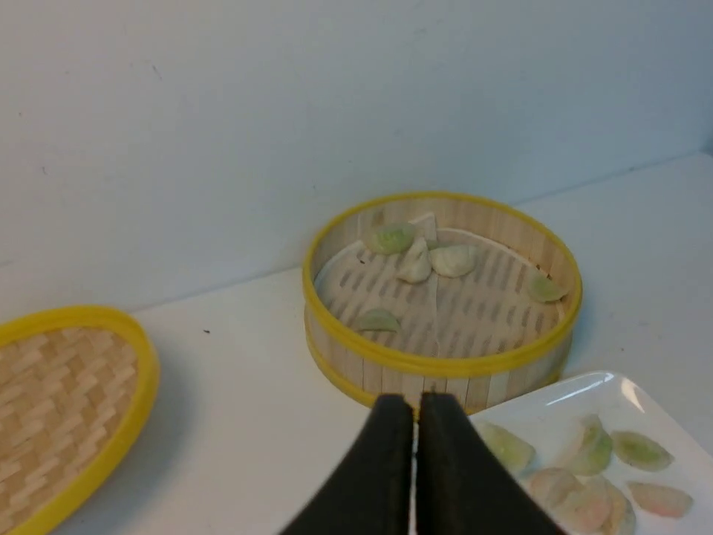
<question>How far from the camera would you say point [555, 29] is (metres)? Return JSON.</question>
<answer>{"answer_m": 0.700}</answer>
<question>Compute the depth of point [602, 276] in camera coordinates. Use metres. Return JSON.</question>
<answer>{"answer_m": 0.730}</answer>
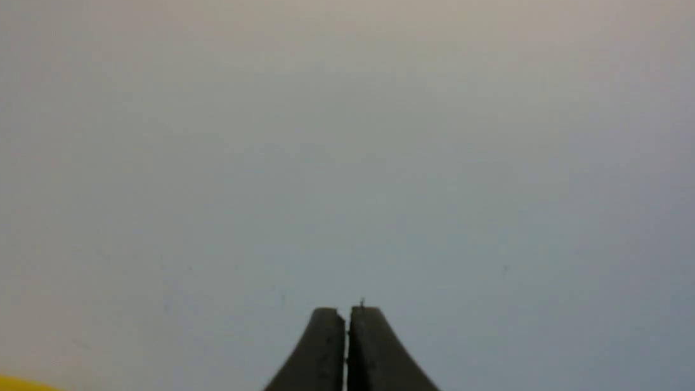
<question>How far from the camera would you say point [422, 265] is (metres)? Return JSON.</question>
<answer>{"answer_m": 0.554}</answer>
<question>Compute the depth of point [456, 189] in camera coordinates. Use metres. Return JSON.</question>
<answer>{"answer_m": 0.545}</answer>
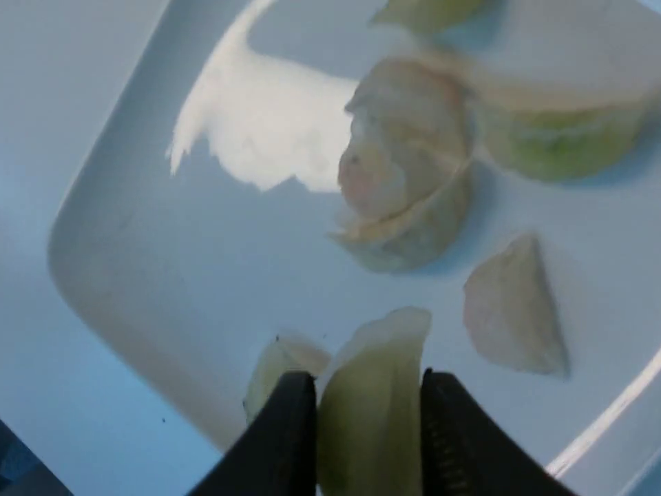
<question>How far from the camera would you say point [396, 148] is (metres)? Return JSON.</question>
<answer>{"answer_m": 0.225}</answer>
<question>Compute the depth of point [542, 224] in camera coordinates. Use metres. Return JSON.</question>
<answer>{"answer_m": 0.210}</answer>
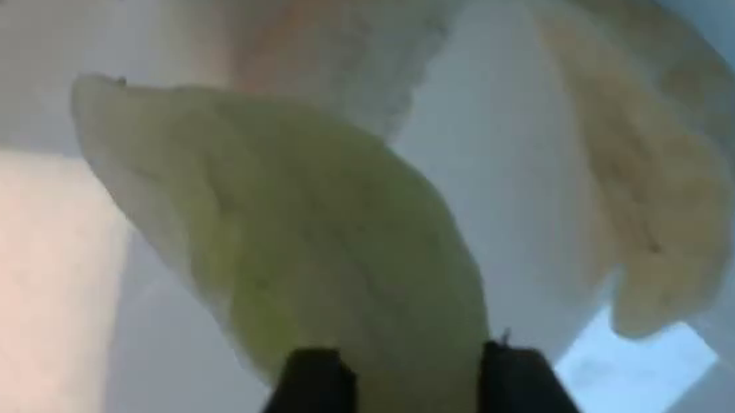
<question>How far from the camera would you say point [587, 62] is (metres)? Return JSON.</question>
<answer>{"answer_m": 0.170}</answer>
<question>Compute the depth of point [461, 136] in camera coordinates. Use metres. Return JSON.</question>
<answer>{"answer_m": 0.180}</answer>
